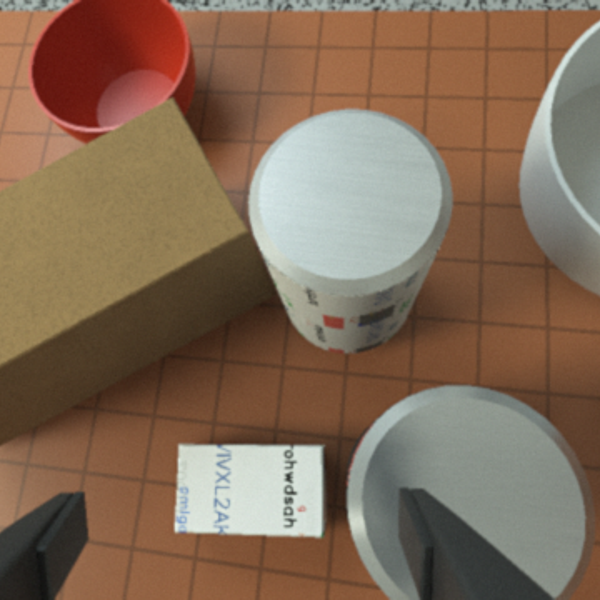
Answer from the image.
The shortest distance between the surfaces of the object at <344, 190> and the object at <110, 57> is 0.095 metres.
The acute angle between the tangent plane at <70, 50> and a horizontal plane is 76 deg.
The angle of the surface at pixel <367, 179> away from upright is 90 deg.
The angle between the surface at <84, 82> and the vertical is 32 deg.
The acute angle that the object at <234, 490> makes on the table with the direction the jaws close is 1 deg.
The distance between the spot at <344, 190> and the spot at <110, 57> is 0.231 metres.
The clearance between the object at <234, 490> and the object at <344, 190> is 0.047 metres.
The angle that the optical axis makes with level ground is 75 deg.
